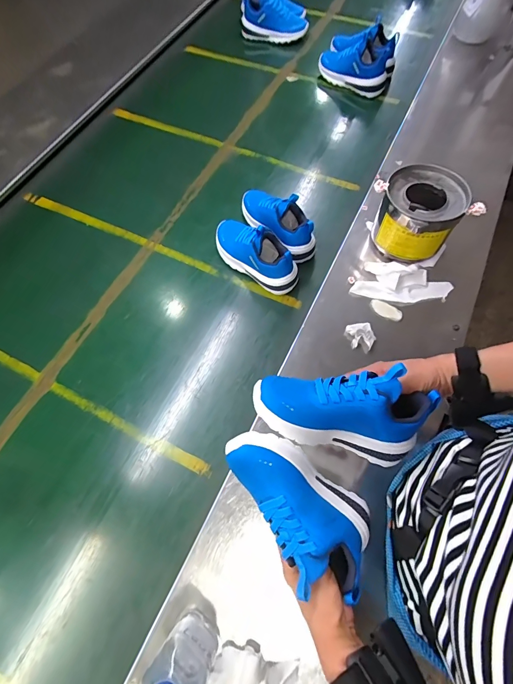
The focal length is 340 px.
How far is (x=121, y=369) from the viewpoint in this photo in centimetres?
61.3

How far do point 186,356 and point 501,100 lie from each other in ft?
4.34

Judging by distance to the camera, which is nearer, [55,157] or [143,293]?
[143,293]

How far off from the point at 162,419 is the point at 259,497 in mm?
264

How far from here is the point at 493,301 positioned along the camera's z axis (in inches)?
55.85

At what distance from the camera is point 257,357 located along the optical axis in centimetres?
61.7

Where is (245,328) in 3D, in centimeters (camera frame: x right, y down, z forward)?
(-2.1, -2.6, 64.1)

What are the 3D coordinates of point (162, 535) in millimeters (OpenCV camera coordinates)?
(-139, 287, 500)

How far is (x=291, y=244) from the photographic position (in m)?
0.67

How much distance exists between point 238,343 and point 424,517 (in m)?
0.39

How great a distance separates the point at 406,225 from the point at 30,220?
782mm

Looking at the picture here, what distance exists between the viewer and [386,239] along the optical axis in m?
0.62

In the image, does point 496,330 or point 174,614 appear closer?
point 174,614

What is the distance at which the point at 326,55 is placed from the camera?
3.059 feet

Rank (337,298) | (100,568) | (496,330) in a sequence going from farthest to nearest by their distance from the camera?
(496,330)
(337,298)
(100,568)

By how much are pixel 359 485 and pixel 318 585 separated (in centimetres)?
20.2

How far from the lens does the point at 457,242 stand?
70.4 cm

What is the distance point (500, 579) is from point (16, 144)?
1147mm

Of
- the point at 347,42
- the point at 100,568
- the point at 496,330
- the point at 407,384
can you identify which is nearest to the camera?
the point at 407,384

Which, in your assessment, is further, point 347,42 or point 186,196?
point 347,42

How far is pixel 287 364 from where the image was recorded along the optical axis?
577 mm

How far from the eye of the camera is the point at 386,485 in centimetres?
51.9

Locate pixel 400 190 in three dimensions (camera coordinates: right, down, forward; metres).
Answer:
(0.257, -0.270, 0.602)
